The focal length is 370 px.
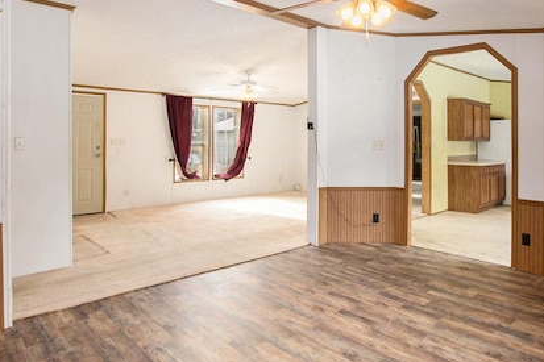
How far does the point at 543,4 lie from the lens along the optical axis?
2654 millimetres

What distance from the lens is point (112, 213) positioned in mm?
6874

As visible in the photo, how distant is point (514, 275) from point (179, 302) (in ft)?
9.87

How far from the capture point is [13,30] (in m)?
3.48

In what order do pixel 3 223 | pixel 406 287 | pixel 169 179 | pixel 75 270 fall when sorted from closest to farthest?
pixel 3 223, pixel 406 287, pixel 75 270, pixel 169 179

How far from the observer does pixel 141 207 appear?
24.6 feet

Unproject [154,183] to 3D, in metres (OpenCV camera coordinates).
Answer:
(-2.25, 0.01, 7.67)

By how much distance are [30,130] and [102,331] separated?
2.07m

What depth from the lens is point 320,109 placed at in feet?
13.7

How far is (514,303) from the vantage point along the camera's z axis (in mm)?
2761

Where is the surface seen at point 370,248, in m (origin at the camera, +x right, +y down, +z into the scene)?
(1.16, 0.77, 4.23)

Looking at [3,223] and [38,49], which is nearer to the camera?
[3,223]

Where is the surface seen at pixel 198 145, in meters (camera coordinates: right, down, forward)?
(-1.56, -0.82, 8.30)

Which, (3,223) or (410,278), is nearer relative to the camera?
(3,223)

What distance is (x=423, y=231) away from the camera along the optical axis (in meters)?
5.05

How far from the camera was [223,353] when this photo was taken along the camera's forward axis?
2330mm

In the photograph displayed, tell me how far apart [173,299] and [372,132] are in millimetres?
2727

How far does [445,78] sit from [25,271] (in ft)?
21.3

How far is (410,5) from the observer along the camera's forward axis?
2.32 meters

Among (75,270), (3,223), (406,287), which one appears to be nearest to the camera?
(3,223)

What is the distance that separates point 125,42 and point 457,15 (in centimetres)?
379

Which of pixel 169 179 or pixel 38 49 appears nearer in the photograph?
pixel 38 49

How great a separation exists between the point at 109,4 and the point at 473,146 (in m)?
6.83
